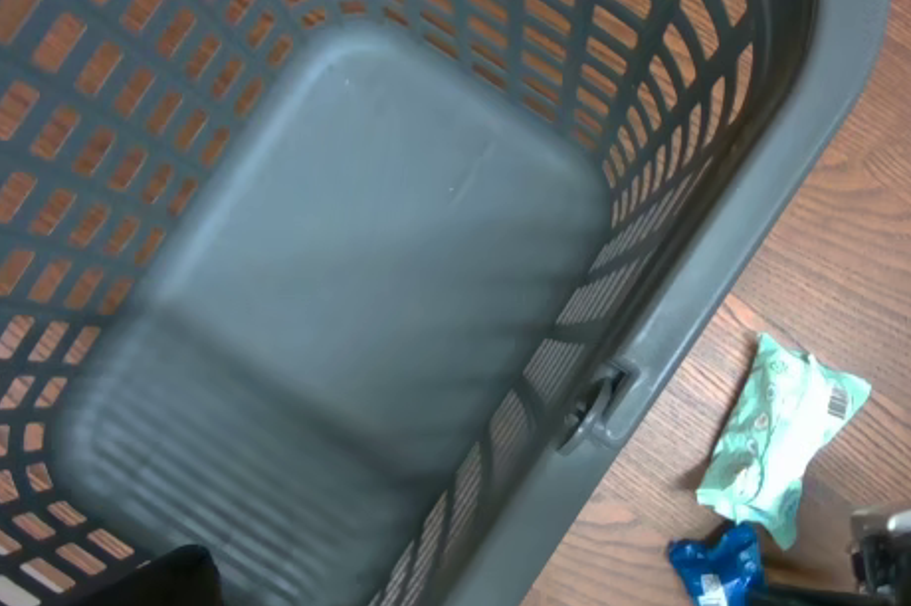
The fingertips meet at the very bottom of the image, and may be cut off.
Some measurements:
Is the blue packet located at <719, 571> within a radius of 270mm around the gripper fingertips?
1) No
2) Yes
Answer: 1)
Do you know how far the fingertips are from the grey basket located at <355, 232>?
1) 364mm
2) 776mm
Answer: 1)
Question for the scene: gripper goes 400mm ahead in its facing direction — is the green packet located at <799, 403> still beyond it?
1) No
2) Yes
Answer: 1)
